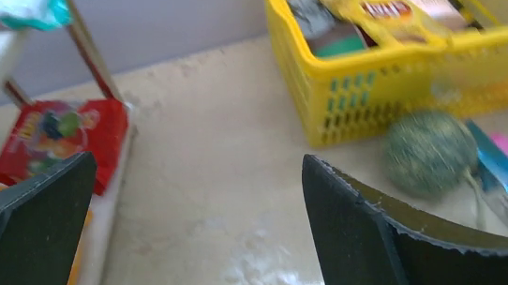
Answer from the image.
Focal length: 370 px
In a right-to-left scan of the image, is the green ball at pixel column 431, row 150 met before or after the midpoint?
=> Before
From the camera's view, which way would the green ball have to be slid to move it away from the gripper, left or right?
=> Right
